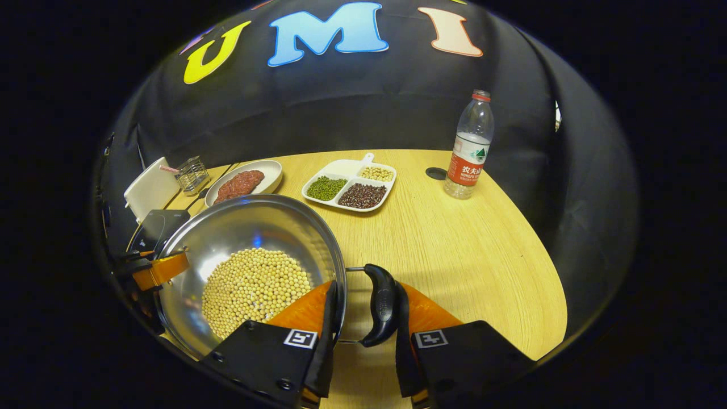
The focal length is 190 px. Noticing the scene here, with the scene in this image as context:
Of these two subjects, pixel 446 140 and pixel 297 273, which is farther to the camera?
pixel 446 140

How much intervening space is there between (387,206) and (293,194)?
0.19 meters

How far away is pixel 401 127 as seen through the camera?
465 mm

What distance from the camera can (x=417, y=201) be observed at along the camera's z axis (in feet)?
1.04

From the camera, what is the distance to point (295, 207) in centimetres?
19.9

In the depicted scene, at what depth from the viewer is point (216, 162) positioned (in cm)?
50.4

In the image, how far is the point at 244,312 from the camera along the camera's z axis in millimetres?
148

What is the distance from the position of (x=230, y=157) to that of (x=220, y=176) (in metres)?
0.12

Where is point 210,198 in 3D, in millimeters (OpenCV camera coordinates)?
(-365, -28, 317)

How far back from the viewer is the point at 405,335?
0.07 metres

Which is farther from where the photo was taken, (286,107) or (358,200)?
(286,107)

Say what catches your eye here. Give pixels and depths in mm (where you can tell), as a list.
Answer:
- water bottle [468, 147]
- pot [249, 228]: 224 mm
- cooktop [157, 224]

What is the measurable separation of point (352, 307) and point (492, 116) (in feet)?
1.22

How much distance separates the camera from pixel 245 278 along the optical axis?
7.37 inches

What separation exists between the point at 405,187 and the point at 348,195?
0.12 meters

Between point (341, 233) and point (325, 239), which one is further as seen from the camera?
point (341, 233)

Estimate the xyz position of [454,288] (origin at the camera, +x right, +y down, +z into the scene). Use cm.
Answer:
(11.1, 11.1, 18.7)

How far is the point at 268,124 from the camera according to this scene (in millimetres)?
440
